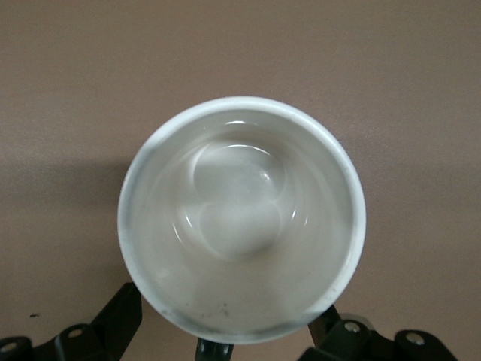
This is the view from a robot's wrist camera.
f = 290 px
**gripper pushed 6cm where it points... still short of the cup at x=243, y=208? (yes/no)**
no

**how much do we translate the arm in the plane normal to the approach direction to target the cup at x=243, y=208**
1.2cm to the right / 3.9cm up

